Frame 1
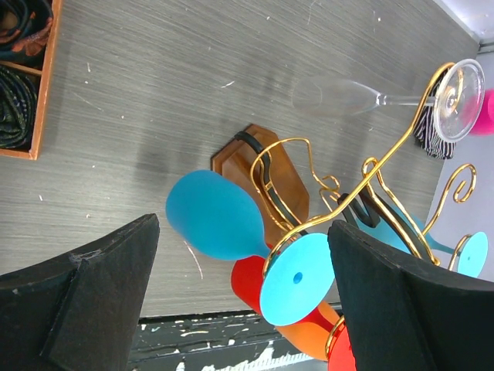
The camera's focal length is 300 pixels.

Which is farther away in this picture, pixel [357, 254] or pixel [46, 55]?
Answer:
pixel [46, 55]
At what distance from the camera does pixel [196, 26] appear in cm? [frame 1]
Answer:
41.1 cm
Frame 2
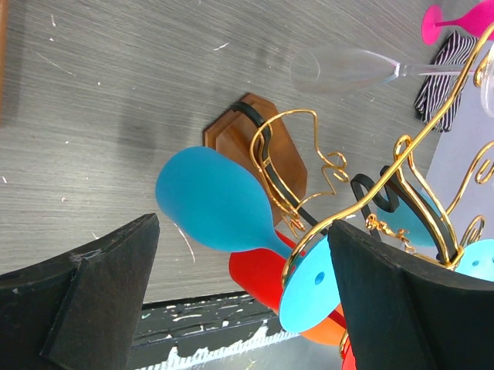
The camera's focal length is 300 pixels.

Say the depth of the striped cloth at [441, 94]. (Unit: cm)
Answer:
68.2 cm
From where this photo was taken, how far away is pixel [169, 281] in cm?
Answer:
45.0 cm
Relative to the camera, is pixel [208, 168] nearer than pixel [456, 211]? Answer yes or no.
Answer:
yes
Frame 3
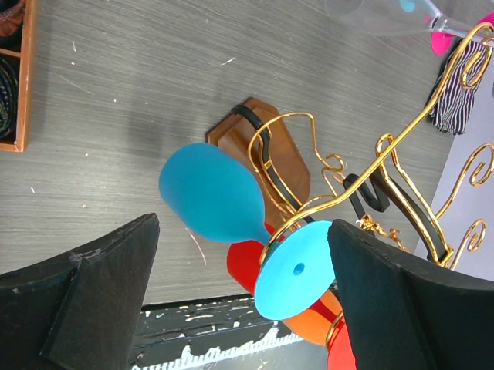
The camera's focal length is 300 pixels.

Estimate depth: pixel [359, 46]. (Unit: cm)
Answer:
52.8 cm
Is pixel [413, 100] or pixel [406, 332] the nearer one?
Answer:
pixel [406, 332]
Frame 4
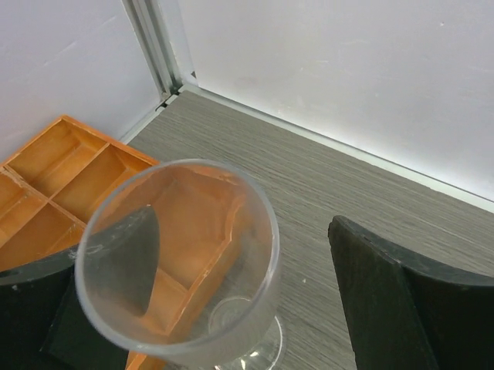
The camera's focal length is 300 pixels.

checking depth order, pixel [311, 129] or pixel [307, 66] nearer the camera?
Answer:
pixel [307, 66]
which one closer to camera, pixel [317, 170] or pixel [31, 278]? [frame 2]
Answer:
pixel [31, 278]
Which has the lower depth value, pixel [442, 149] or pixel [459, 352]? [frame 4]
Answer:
pixel [459, 352]
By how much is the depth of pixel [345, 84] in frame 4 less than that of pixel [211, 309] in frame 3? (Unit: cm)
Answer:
21.1 cm
